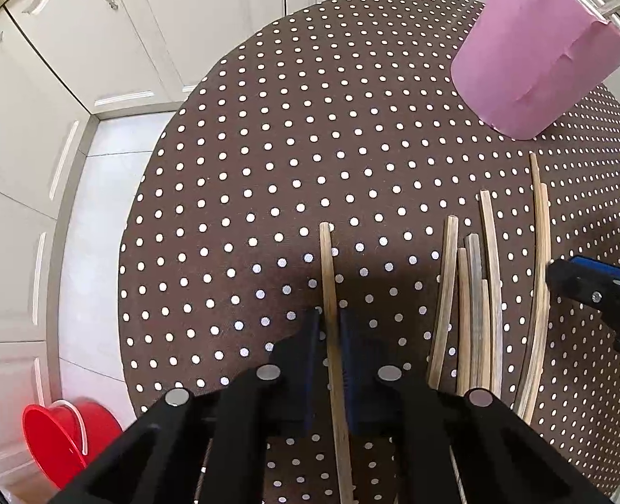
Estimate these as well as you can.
Q1. I need the actual distance from the single bamboo chopstick located at [327, 263] to the pink cup located at [533, 52], not the on-screen one.
(A) 88 millimetres (B) 145 millimetres
A1. (B)

Q2. How far off is the single bamboo chopstick located at [327, 263] from whoever took this picture?
(A) 518 millimetres (B) 253 millimetres (C) 123 millimetres
A2. (C)

Q3. What's the camera depth reading for point [84, 148]?
(A) 516 millimetres (B) 834 millimetres
A3. (B)

